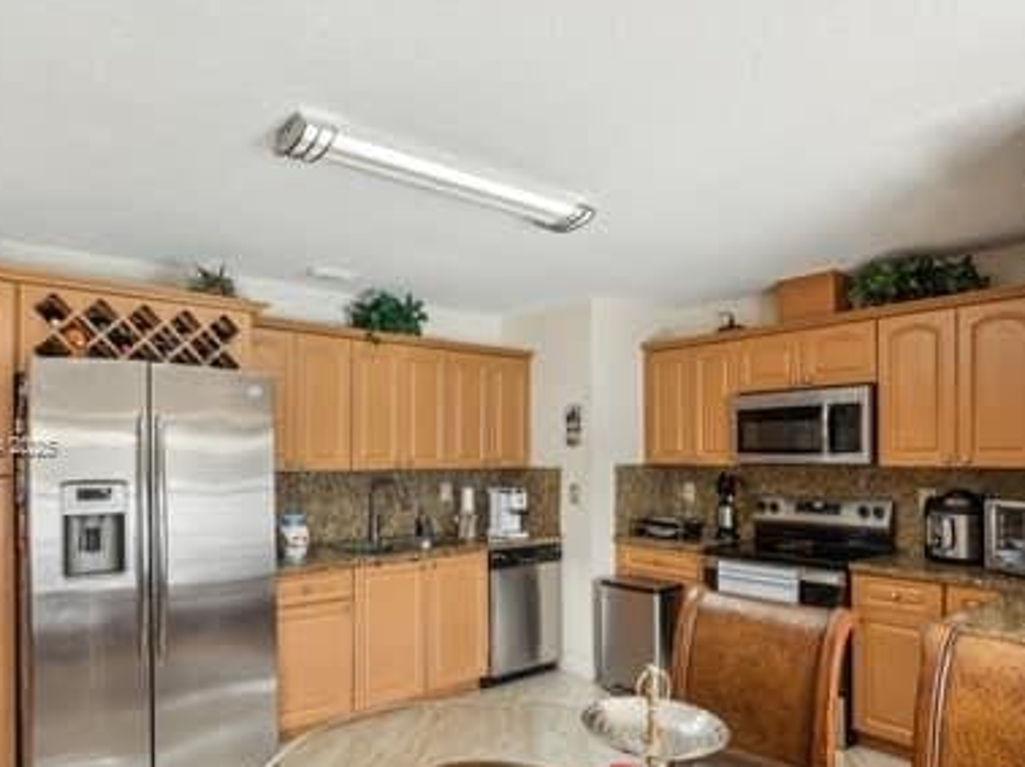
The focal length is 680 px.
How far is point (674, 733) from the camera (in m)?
1.405
